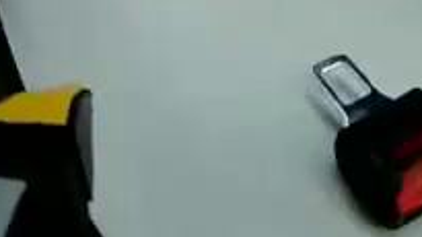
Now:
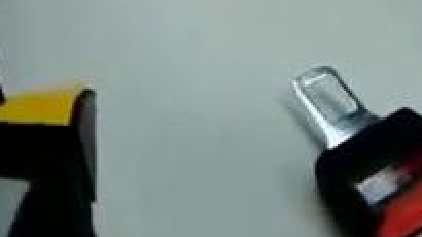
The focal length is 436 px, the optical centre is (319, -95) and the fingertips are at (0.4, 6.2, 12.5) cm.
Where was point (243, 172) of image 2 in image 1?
[263, 155]
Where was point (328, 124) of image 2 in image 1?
[344, 107]
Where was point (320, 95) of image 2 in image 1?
[335, 81]
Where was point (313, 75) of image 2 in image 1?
[329, 63]
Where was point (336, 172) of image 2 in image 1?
[354, 148]
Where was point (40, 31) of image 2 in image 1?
[59, 37]
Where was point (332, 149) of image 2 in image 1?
[348, 128]
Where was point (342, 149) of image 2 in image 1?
[358, 127]
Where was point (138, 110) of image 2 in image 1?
[158, 105]
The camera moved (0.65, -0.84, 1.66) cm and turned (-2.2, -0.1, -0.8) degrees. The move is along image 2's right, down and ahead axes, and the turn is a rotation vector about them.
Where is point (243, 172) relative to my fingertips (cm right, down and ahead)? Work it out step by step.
Same point in image 1: (263, 155)
Lens distortion: too large to triangulate
Depth by eye ≈ 15.5 cm
Right of the camera ≈ -3.1 cm
Down from the camera ≈ 11.1 cm
Offset = (right, down, depth) − fingertips = (-3.1, 11.1, 15.5) − (0.4, 6.2, 12.5) = (-3.5, 4.9, 3.0) cm
Between the fingers? no
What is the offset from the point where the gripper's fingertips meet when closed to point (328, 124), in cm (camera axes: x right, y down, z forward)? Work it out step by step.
Same point in image 1: (344, 107)
Lens distortion: too large to triangulate
Depth by eye ≈ 16.7 cm
Right of the camera ≈ 0.4 cm
Down from the camera ≈ 9.2 cm
Offset = (right, down, depth) − fingertips = (0.4, 9.2, 16.7) − (0.4, 6.2, 12.5) = (0.0, 3.0, 4.2) cm
Between the fingers? no
